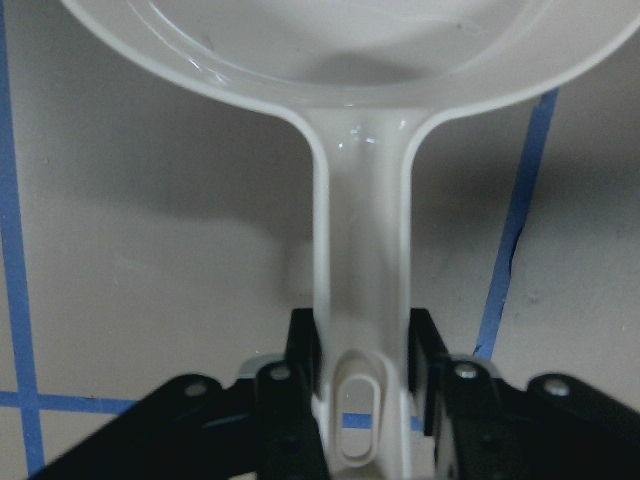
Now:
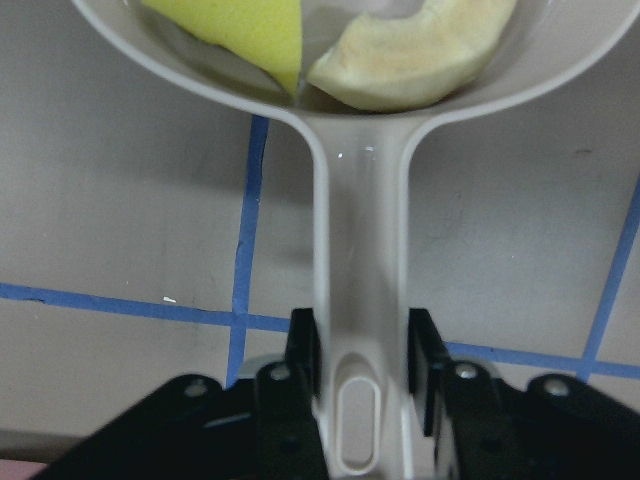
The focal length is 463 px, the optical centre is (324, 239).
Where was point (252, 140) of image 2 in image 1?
[507, 232]
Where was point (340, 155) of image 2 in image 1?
moved
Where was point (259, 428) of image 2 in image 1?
on the gripper
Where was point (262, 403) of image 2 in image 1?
on the gripper
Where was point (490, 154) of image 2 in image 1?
out of view
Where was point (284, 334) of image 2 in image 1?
hidden
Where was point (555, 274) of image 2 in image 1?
out of view
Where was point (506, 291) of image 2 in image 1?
out of view
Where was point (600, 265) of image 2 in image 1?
out of view
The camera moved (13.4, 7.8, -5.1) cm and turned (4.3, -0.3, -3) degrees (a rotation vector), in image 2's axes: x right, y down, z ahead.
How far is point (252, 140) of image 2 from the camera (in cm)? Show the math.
In image 1: (507, 232)
Lens distortion: small
Without the rotation = (507, 232) rotated by (-4.3, 0.3, 3) degrees = (509, 276)
Shift in x = 509 - 252 = 257 px
Pixels from centre = 509 - 324 = 185 px
Depth = (focal length × move right - pixels from centre × move ahead) / shift = (463 × 13.4 - 185 × (-5.1)) / 257 = (6204.2 - (-943.5)) / 257 = 7147.7 / 257 = 27.8 cm
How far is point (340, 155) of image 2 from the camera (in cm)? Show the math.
In image 1: it moved, so can't triangulate
Depth by eye ≈ 15.4 cm
